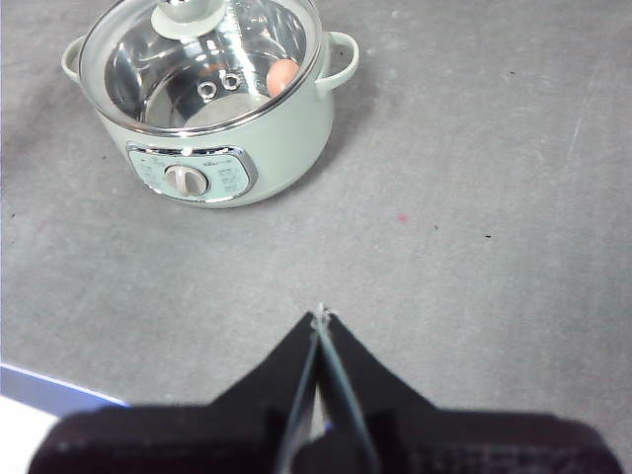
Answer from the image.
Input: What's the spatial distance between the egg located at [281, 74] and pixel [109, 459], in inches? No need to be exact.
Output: approx 19 inches
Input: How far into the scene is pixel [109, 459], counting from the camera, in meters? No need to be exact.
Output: Maybe 0.05 meters.
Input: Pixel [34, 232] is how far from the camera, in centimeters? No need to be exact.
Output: About 51 centimeters from the camera.
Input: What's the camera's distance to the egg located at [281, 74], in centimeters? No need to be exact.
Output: Somewhere near 49 centimeters.
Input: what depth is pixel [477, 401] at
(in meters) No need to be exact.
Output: Its depth is about 0.38 meters.
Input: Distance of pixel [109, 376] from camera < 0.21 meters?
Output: no
